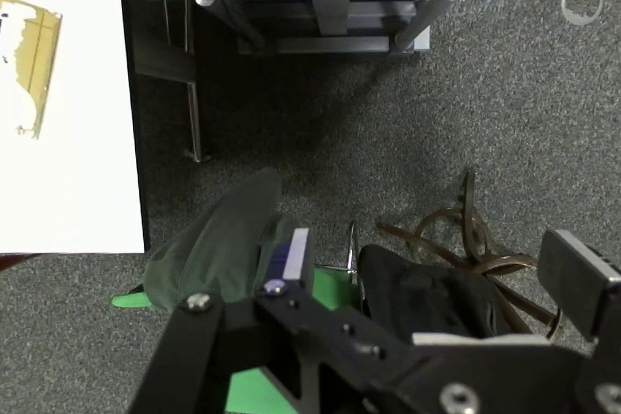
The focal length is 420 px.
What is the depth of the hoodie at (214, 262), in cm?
78.4
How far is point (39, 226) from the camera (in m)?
0.73
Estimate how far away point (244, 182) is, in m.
0.99
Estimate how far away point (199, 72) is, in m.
1.38
